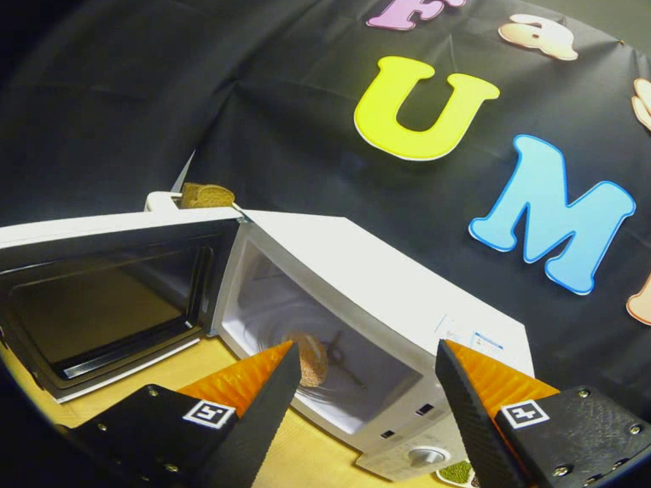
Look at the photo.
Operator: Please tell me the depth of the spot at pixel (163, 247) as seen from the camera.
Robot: Approx. 25.3 centimeters
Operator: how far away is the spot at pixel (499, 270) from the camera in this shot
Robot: Approx. 50.3 centimeters
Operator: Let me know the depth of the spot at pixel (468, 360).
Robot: Approx. 10.9 centimeters
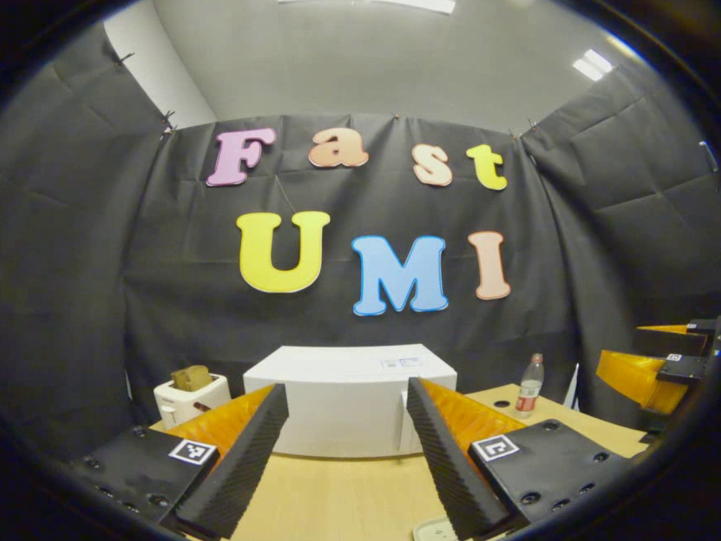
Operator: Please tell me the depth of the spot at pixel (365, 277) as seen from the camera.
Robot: Approx. 95.8 centimeters
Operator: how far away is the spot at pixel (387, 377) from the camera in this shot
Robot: Approx. 47.8 centimeters
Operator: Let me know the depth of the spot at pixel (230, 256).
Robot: Approx. 89.1 centimeters
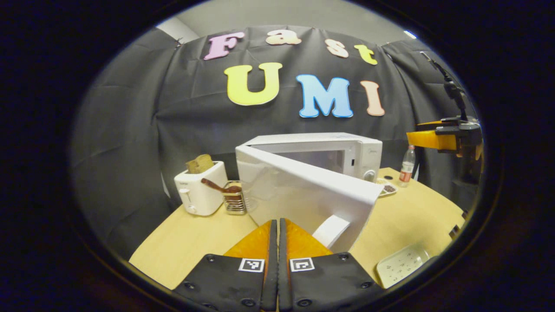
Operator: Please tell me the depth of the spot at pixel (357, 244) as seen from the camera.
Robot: Approx. 25.6 centimeters
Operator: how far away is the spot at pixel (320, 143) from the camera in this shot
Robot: Approx. 37.2 centimeters
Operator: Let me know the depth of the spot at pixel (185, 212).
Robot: Approx. 44.0 centimeters
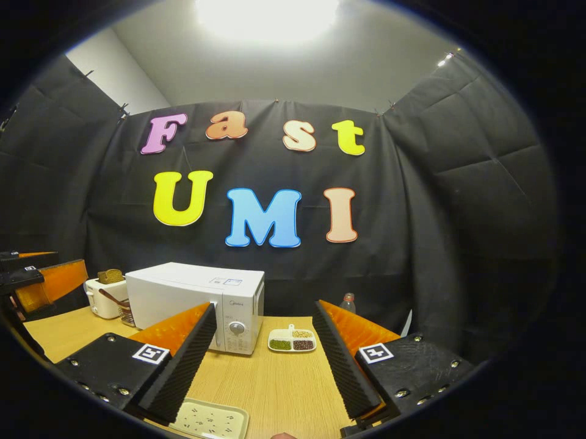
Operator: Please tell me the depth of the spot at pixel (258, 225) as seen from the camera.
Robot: Approx. 88.0 centimeters
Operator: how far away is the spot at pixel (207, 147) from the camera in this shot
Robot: Approx. 93.7 centimeters
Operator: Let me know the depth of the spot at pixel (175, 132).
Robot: Approx. 92.9 centimeters
